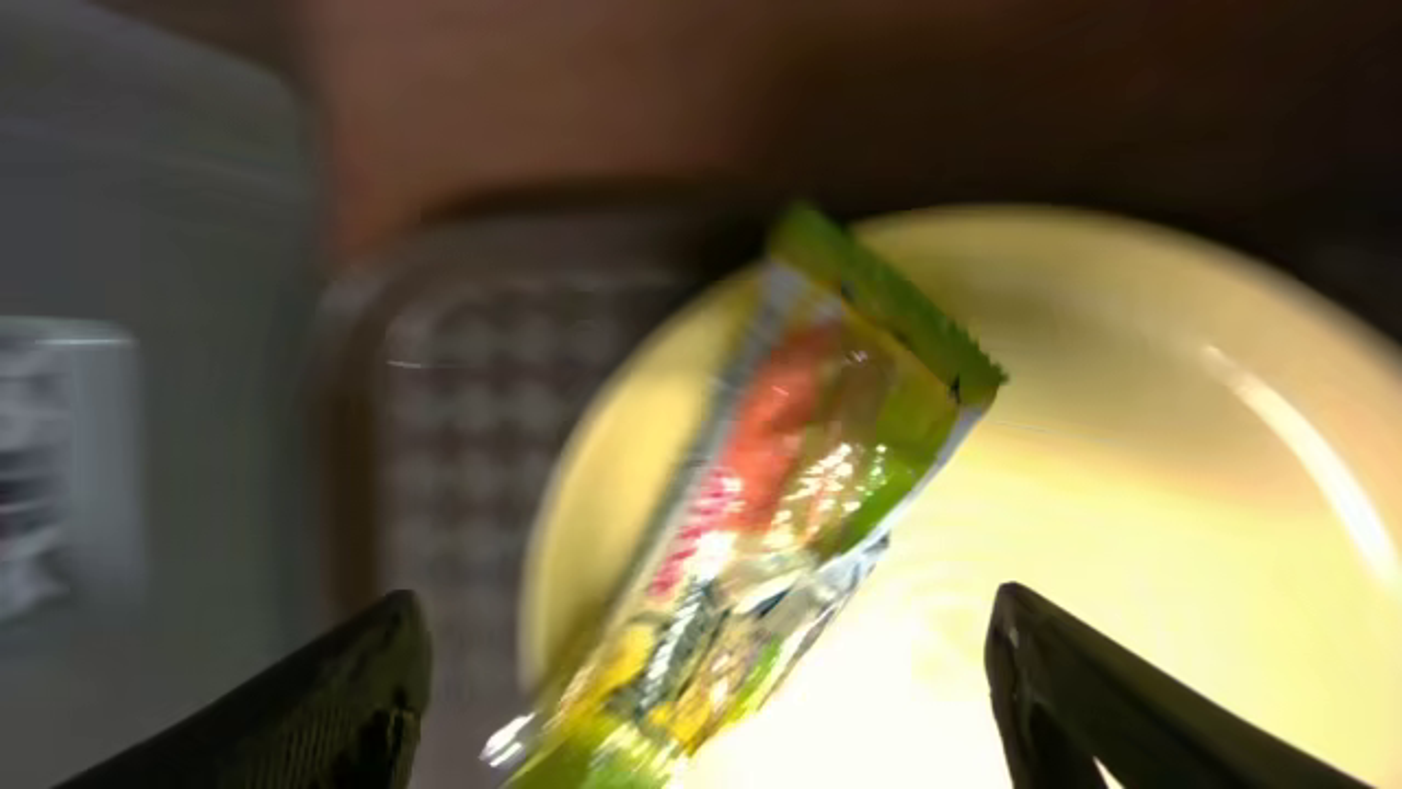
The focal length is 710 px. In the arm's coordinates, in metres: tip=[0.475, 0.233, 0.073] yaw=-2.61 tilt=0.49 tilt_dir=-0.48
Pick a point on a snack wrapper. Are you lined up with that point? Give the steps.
Snack wrapper: at (859, 382)
Going straight down, the gripper lands at: (769, 551)
Gap right in the image ≈ 0.018 m
Gap up in the image ≈ 0.036 m
Image right, in the arm's axes = (cos(yaw), sin(yaw)) = (cos(-2.61), sin(-2.61)) = (-0.862, -0.507)
Image up, in the arm's axes = (-sin(yaw), cos(yaw)) = (0.507, -0.862)
Move = gap right × image right + gap up × image up = 0.018 × (-0.862, -0.507) + 0.036 × (0.507, -0.862) = (0.003, -0.040) m
Goal = tip + move = (0.475, 0.233) + (0.003, -0.040) = (0.478, 0.193) m
Distance to move = √(0.003² + (-0.040)²) = 0.040 m
Lined up (within 0.02 m)? 0.040 ≥ 0.02, so no
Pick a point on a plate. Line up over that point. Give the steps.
Plate: at (1166, 485)
Going straight down, the gripper lands at: (769, 551)
Gap right in the image ≈ 0.079 m
Gap up in the image ≈ 0.015 m
Image right, in the arm's axes = (cos(yaw), sin(yaw)) = (cos(-2.61), sin(-2.61)) = (-0.862, -0.507)
Image up, in the arm's axes = (-sin(yaw), cos(yaw)) = (0.507, -0.862)
Move = gap right × image right + gap up × image up = 0.079 × (-0.862, -0.507) + 0.015 × (0.507, -0.862) = (-0.060, -0.053) m
Goal = tip + move = (0.475, 0.233) + (-0.060, -0.053) = (0.415, 0.180) m
Distance to move = √((-0.060)² + (-0.053)²) = 0.080 m
Lined up already (within 0.02 m)? 0.080 ≥ 0.02, so no
